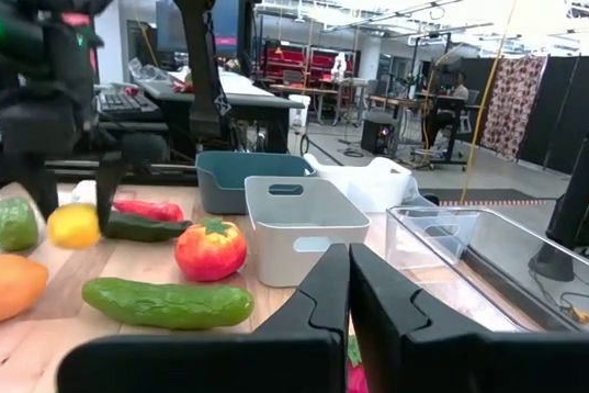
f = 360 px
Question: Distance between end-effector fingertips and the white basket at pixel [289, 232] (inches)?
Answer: 11.1 in away.

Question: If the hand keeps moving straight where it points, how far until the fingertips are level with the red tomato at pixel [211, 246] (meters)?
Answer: 0.253 m ahead.

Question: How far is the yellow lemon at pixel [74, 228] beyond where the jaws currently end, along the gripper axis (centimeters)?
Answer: The yellow lemon at pixel [74, 228]: 22.0 cm.

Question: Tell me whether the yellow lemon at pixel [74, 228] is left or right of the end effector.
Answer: Left, judging by the image.

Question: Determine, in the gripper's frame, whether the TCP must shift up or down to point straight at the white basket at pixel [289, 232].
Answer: For pointing at the white basket at pixel [289, 232], the required vertical shift in the gripper's frame is down.

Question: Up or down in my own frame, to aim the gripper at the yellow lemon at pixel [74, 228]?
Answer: To aim directly at the yellow lemon at pixel [74, 228], the end effector must shift, in its own frame, down.

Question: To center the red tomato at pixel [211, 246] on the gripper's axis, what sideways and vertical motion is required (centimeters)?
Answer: The alignment correction needed for the red tomato at pixel [211, 246] in the end effector's frame is 12.2 cm left and 13.1 cm down.

